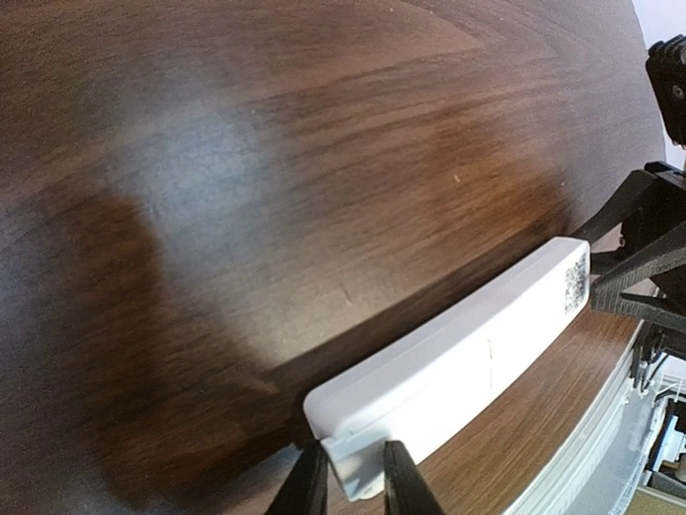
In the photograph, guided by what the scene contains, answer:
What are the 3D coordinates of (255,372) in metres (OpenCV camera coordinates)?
(-0.026, 0.028, 0.093)

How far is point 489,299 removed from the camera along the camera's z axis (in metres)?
0.121

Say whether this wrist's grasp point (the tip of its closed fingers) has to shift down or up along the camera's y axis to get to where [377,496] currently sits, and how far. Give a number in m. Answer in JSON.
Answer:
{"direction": "down", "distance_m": 0.036}

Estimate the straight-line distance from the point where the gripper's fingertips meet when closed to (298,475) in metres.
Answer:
0.026

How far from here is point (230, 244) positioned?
0.086 m

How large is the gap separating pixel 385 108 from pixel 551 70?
134mm

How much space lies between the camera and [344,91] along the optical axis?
0.322 ft

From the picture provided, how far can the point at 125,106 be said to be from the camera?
0.222 ft

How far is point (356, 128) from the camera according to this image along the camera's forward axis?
102 millimetres

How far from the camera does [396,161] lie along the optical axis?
4.35 inches

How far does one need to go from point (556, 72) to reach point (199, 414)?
0.780 feet

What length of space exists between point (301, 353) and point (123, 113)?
7.9 centimetres

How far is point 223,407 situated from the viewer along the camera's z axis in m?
0.088

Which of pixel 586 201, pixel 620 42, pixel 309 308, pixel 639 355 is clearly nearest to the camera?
pixel 309 308

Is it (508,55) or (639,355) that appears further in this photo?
(639,355)

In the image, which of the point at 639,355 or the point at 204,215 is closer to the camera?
the point at 204,215

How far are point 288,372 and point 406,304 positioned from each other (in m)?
0.045

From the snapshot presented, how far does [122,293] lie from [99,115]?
4.2 cm

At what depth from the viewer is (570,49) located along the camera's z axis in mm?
180

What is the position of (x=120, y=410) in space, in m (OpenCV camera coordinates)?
(-0.058, 0.036, 0.073)

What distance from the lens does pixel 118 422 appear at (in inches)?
2.88

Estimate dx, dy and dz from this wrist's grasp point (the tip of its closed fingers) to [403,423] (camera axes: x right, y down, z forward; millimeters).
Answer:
(13, -10, 1)

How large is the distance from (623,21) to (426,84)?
1.313 ft

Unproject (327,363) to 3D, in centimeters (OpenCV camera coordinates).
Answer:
(-0.7, 2.8, 10.5)

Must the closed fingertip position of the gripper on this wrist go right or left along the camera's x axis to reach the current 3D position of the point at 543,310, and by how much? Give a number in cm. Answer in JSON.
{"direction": "right", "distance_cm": 7.6}

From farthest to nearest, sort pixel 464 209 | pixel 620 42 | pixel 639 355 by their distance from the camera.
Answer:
1. pixel 639 355
2. pixel 620 42
3. pixel 464 209

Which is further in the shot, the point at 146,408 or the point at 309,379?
the point at 309,379
